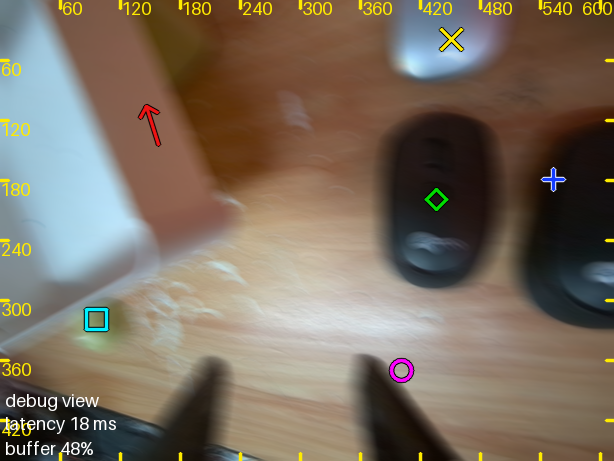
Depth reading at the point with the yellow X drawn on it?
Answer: 0.142 meters
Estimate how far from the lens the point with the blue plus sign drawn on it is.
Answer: 0.141 meters
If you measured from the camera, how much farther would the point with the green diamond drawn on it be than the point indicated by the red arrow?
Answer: 0.033 meters
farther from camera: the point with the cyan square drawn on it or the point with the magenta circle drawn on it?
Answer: the point with the magenta circle drawn on it
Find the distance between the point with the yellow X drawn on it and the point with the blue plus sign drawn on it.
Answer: 0.087 meters
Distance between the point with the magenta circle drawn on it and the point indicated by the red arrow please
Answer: 0.224 meters
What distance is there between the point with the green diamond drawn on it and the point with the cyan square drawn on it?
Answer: 0.209 meters
